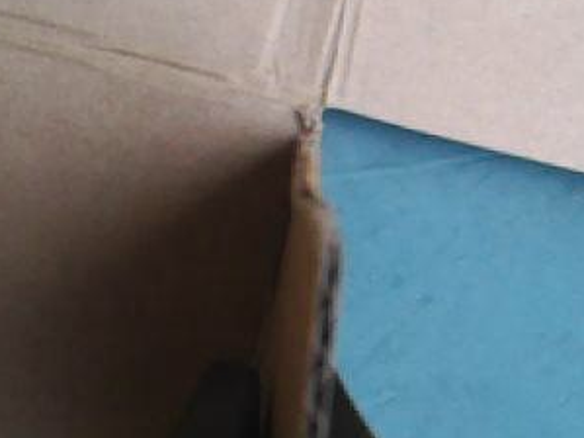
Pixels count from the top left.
Please tell me the depth of the spot at pixel column 391, row 22 as seen from the camera.
0.174 meters
Please verify whether the lens is less than 0.09 meters from the spot at pixel column 432, row 45. Write 1 for yes and 0 for no.
0
At what distance from the camera does the spot at pixel column 4, row 98 appear?
0.150 meters
Guess how far the spot at pixel column 459, row 57 is from the lens.
0.181 meters
Camera-to-spot at pixel column 438, row 306 range?
0.190 meters
i need the depth for the spot at pixel column 581, row 69
0.190 meters
Next, the distance between the spot at pixel column 432, row 45 and the spot at pixel column 438, row 306.
0.050 meters
For this image, determine the depth of the spot at pixel column 145, row 368.
0.162 meters
